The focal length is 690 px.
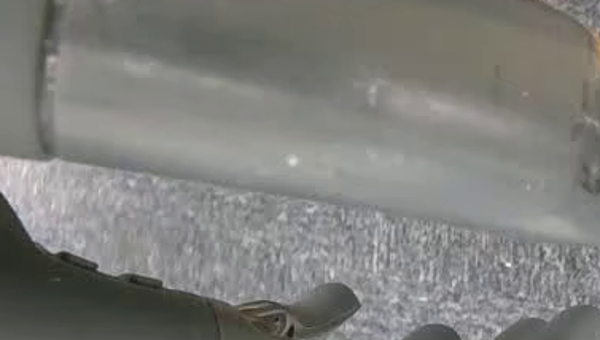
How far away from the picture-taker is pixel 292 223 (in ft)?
2.87

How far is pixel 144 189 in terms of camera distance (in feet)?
3.48

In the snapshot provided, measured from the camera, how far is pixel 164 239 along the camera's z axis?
3.411ft

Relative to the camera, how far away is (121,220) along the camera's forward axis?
3.625ft

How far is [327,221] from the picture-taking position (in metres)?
0.84

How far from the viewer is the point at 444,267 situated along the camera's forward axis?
72.9 centimetres

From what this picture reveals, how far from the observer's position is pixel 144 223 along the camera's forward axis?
1.07 meters

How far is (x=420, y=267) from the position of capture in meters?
0.75

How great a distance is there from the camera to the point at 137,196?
1.08 m
